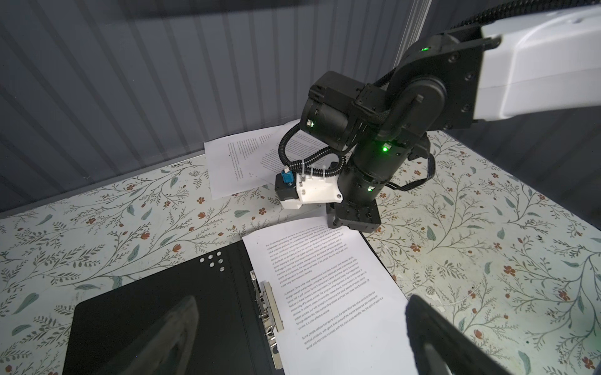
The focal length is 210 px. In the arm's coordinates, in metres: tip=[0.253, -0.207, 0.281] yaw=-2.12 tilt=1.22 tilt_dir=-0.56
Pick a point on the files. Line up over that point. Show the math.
Files: at (338, 298)
Going straight down, the gripper lands at: (297, 370)
Gap right in the image ≈ 0.067 m
Gap up in the image ≈ 0.084 m
Image right, in the arm's axes = (cos(yaw), sin(yaw)) = (cos(-2.12), sin(-2.12)) = (-0.522, -0.853)
Image up, in the arm's axes = (-sin(yaw), cos(yaw)) = (0.853, -0.522)
Move = gap right × image right + gap up × image up = 0.067 × (-0.522, -0.853) + 0.084 × (0.853, -0.522) = (0.037, -0.101) m
New position = tip + move = (0.253, -0.207) + (0.037, -0.101) = (0.290, -0.308) m
Length of the move = √(0.037² + (-0.101)²) = 0.108 m
Lined up already (within 0.02 m)? 0.108 ≥ 0.02, so no
